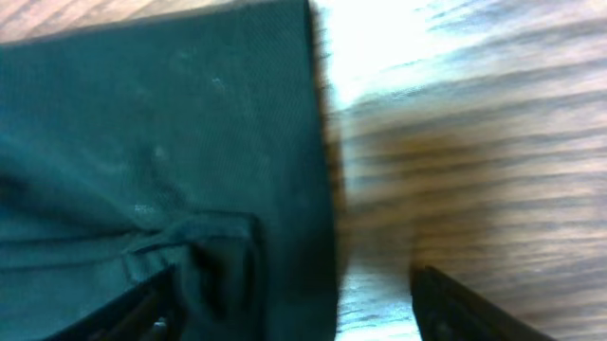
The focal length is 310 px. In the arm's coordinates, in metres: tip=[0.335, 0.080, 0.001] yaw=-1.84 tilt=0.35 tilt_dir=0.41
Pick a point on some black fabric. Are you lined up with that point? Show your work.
Black fabric: at (161, 127)
Spot straight below the gripper: (306, 269)
Error right in the picture ≈ -0.050 m
Error up in the picture ≈ 0.047 m
Picture right, in the arm's axes = (cos(yaw), sin(yaw)) = (cos(-1.84), sin(-1.84)) = (-0.266, -0.964)
Picture up, in the arm's axes = (-sin(yaw), cos(yaw)) = (0.964, -0.266)
Move = error right × picture right + error up × picture up = -0.050 × (-0.266, -0.964) + 0.047 × (0.964, -0.266) = (0.059, 0.036) m
New position = tip + move = (0.335, 0.080) + (0.059, 0.036) = (0.394, 0.116) m
Distance to move = √(0.059² + 0.036²) = 0.069 m
Lined up (within 0.02 m)? 0.069 ≥ 0.02, so no
